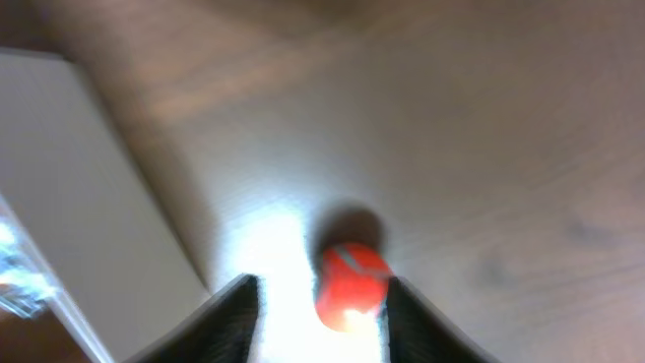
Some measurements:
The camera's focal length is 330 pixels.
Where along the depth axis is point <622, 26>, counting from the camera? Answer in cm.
About 21.5 centimeters
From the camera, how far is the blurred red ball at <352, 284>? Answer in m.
About 0.196 meters
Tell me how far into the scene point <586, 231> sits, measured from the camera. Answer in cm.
About 25.8 centimeters
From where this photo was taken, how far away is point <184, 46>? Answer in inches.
About 8.0 inches
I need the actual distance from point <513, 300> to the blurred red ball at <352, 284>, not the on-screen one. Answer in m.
About 0.163 meters
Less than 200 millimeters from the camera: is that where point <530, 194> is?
No
